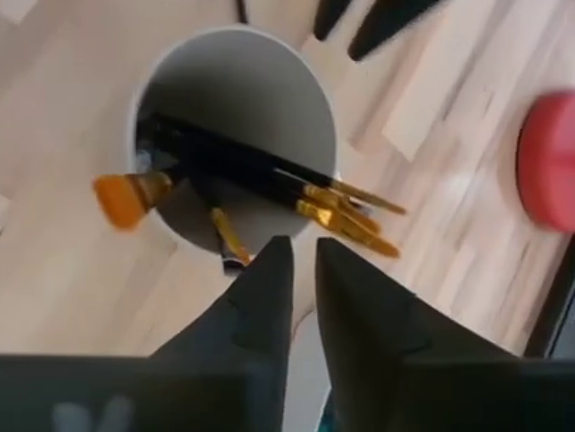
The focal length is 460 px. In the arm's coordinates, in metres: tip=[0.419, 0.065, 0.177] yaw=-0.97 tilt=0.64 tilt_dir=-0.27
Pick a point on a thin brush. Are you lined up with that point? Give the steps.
Thin brush: at (247, 153)
Going straight down, the gripper lands at: (128, 246)
Offset right in the image ≈ 0.026 m
Offset up in the image ≈ 0.043 m
Image right, in the arm's axes = (cos(yaw), sin(yaw)) = (cos(-0.97), sin(-0.97)) = (0.565, -0.825)
Image up, in the arm's axes = (-sin(yaw), cos(yaw)) = (0.825, 0.565)
Move = offset right × image right + offset up × image up = 0.026 × (0.565, -0.825) + 0.043 × (0.825, 0.565) = (0.050, 0.003) m
Target = tip + move = (0.419, 0.065) + (0.050, 0.003) = (0.469, 0.068) m
Length of the move = √(0.050² + 0.003²) = 0.050 m
Lined up (within 0.02 m)? 0.050 ≥ 0.02, so no
